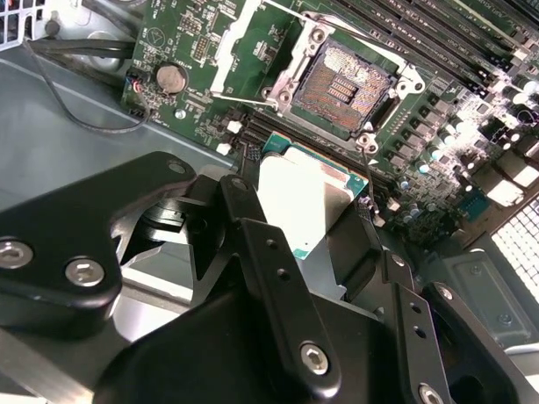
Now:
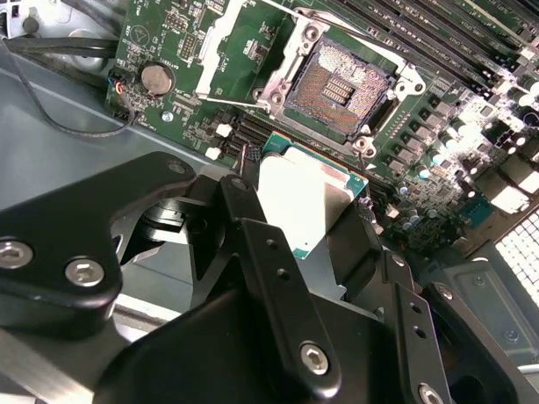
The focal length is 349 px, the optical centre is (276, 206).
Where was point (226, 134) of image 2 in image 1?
[236, 131]
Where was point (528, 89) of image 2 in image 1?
[521, 88]
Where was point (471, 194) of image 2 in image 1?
[469, 188]
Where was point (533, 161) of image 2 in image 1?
[527, 156]
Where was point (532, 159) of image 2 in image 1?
[526, 154]
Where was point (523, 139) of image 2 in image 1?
[517, 135]
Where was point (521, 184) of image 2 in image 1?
[515, 178]
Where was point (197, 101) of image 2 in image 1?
[208, 99]
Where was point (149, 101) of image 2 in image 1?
[163, 99]
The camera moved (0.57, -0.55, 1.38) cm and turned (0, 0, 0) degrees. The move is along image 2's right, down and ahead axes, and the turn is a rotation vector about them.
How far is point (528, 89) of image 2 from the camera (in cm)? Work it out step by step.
Match in image 1: (521, 88)
Lens distortion: small
Without the rotation = (521, 88) rotated by (0, 0, 0) degrees = (521, 88)
Disparity in x = 521 - 528 = -7 px, too small to triangulate
Depth: about 22.9 cm
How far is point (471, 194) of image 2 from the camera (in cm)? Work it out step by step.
Match in image 1: (469, 188)
Lens distortion: small
Without the rotation = (469, 188) rotated by (0, 0, 0) degrees = (469, 188)
Disparity in y = 188 - 194 = -6 px, too small to triangulate
Depth: about 27.2 cm
